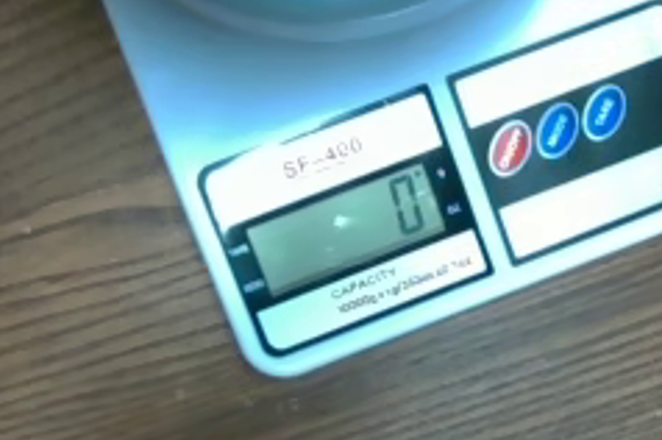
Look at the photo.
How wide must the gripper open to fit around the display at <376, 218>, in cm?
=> 2.1 centimetres
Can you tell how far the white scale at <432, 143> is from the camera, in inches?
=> 9.8 inches
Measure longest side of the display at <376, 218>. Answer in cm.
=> 5.1 centimetres
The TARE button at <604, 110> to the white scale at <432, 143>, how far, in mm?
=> 50 millimetres
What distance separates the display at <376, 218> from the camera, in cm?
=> 25.0 centimetres
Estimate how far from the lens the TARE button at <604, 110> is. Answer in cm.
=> 25.3 centimetres
